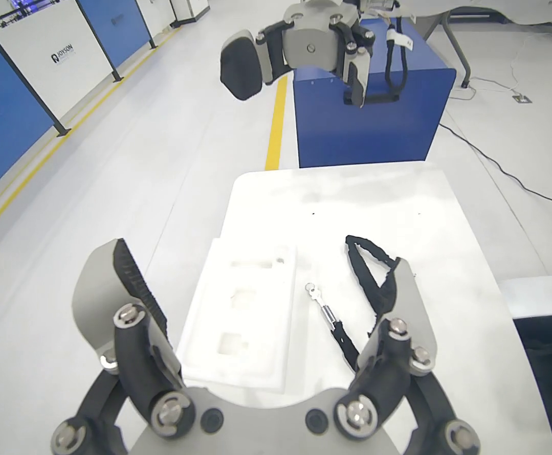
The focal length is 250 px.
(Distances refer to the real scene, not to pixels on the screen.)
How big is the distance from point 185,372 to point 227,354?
3.02 inches

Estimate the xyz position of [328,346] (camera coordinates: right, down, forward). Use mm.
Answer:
(96, 216, 427)

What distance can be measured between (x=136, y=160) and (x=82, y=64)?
2171 mm

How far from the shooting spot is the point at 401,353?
0.07m

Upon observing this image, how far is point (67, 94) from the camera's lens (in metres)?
2.83

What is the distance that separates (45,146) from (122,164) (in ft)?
4.64

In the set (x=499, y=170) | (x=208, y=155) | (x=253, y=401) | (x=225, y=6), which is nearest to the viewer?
(x=253, y=401)

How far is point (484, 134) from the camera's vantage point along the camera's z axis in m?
1.76

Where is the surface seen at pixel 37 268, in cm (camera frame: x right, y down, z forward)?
(-158.4, 26.3, 148.0)

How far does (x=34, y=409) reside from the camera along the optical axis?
3.018ft

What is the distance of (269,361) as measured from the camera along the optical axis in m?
0.40

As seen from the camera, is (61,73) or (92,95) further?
(92,95)

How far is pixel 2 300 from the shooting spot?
135.3 centimetres

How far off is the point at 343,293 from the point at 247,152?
1.66 metres

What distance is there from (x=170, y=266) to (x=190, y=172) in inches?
33.12

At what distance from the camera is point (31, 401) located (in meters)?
0.94

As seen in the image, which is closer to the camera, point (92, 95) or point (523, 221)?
point (523, 221)

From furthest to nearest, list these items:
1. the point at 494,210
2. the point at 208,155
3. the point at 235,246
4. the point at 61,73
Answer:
the point at 61,73 → the point at 208,155 → the point at 494,210 → the point at 235,246

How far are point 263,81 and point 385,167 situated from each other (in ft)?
1.84

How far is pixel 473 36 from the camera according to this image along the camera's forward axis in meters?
2.96

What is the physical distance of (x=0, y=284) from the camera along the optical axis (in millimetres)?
1442

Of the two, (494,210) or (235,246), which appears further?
(494,210)

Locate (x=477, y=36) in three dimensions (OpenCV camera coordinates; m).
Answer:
(2.438, -2.326, 2.948)
